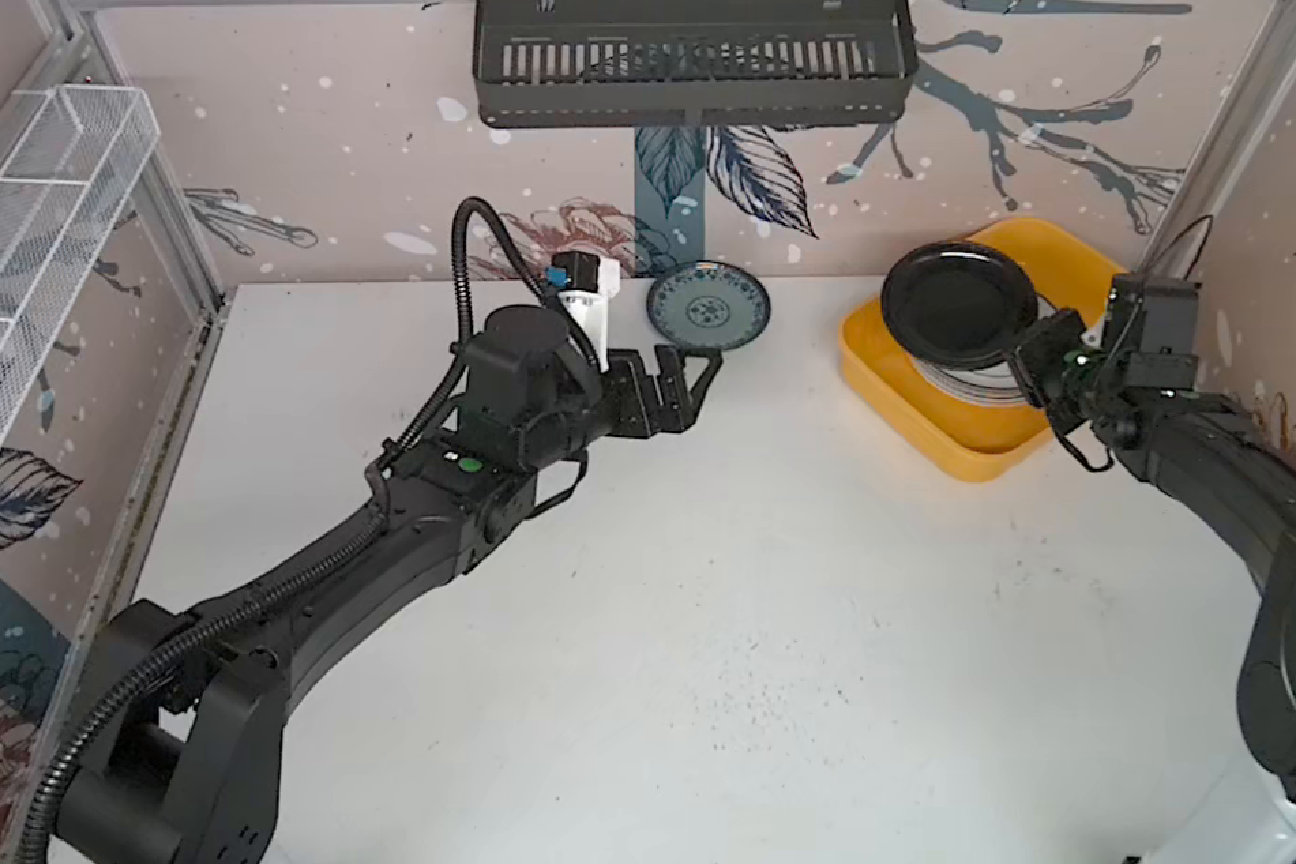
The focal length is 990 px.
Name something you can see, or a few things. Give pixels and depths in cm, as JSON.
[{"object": "black hanging wire basket", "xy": [582, 60], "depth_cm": 107.6}]
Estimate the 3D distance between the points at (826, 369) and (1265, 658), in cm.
65.9
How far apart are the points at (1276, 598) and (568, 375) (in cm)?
41.7
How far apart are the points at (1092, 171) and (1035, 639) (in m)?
0.545
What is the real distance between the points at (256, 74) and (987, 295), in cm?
79.2
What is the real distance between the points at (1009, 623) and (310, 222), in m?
0.897
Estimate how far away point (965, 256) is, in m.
1.013
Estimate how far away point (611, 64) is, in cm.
107.3
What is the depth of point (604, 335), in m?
1.172
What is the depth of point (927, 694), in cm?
90.4
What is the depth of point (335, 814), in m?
0.822
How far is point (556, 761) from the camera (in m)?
0.869
